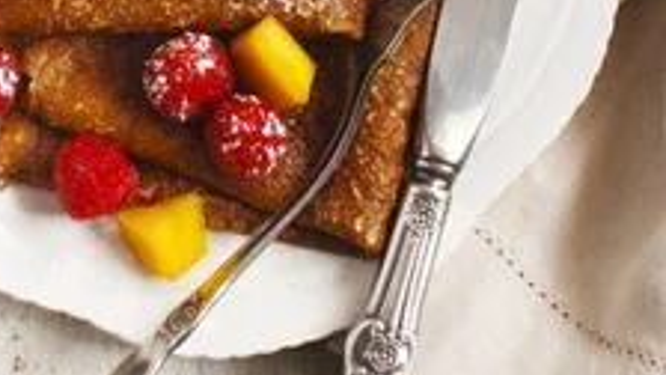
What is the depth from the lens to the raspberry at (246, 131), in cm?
114.2
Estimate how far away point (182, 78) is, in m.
1.146
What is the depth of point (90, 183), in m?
1.149
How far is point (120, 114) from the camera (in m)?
1.159
